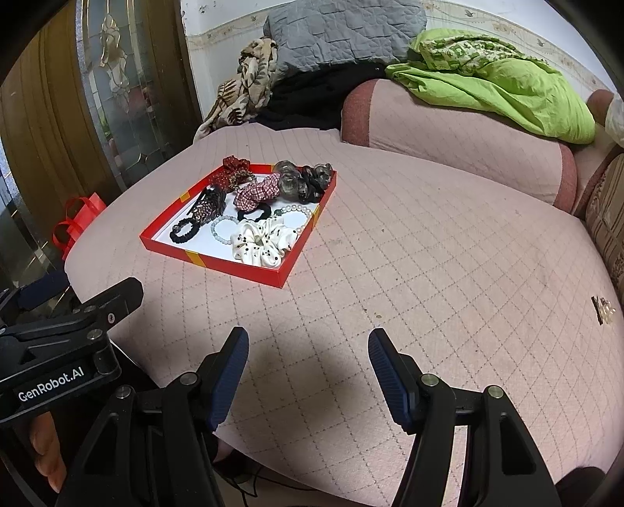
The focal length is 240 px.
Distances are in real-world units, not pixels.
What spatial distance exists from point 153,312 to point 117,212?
42.7 cm

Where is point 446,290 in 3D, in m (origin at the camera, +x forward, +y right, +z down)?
(0.261, 0.172, 0.026)

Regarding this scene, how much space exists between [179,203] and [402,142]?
58.0 cm

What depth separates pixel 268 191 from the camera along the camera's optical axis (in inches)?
13.70

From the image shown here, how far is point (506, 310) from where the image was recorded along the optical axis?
0.230m

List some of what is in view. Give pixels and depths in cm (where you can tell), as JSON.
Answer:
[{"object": "white dotted scrunchie", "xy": [262, 239], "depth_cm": 28.7}, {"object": "red tray", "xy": [218, 263], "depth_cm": 28.5}, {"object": "small clip", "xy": [602, 310]}]

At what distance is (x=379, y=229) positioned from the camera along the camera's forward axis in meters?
0.345

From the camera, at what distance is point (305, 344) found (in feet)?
0.749

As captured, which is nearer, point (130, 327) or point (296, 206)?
point (130, 327)

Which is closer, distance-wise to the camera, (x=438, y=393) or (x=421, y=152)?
(x=438, y=393)

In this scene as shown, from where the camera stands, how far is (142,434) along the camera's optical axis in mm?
51

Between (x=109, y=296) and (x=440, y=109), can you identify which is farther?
(x=440, y=109)

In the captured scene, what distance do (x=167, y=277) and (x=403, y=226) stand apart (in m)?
0.357

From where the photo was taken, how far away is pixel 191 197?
417 millimetres

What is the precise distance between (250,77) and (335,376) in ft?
3.057

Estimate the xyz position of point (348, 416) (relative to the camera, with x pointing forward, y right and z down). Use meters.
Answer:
(0.179, 0.035, 0.128)

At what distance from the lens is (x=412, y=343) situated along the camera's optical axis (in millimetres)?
218

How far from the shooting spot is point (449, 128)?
1.567ft
